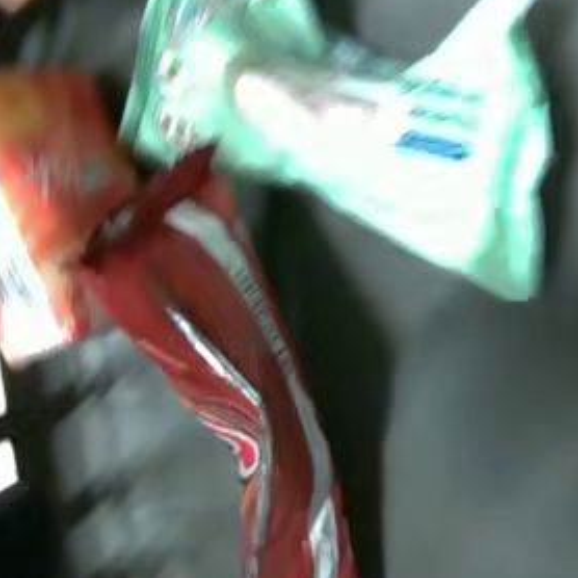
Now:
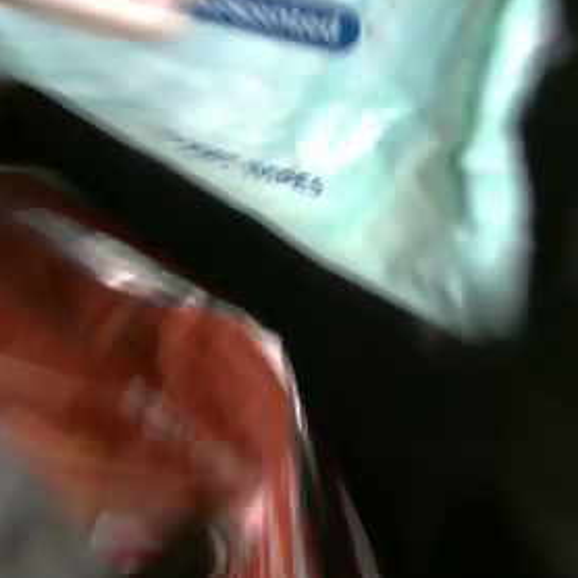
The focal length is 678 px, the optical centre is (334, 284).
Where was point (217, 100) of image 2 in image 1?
[398, 179]
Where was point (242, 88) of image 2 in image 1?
[411, 174]
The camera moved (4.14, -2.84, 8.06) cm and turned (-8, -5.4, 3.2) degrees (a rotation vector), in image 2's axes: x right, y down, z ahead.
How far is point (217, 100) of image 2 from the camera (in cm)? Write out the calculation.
Same point in image 1: (398, 179)
Lens distortion: small
Without the rotation = (398, 179) rotated by (8, 5.4, -3.2) degrees = (458, 72)
Shift in x = 458 - 217 = 241 px
Pixels from centre = 458 - 334 = 124 px
Depth = (focal length * move right - pixels from centre * move ahead) / shift = (678 * 4.14 - 124 * 8.06) / 241 = (2806.92 - 999.44) / 241 = 1807.48 / 241 = 7.5 cm
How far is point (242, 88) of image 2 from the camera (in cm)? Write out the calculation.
Same point in image 1: (411, 174)
Lens distortion: small
Without the rotation = (411, 174) rotated by (8, 5.4, -3.2) degrees = (471, 65)
Shift in x = 471 - 242 = 229 px
Pixels from centre = 471 - 334 = 137 px
Depth = (focal length * move right - pixels from centre * move ahead) / shift = (678 * 4.14 - 137 * 8.06) / 229 = (2806.92 - 1104.22) / 229 = 1702.7 / 229 = 7.4 cm
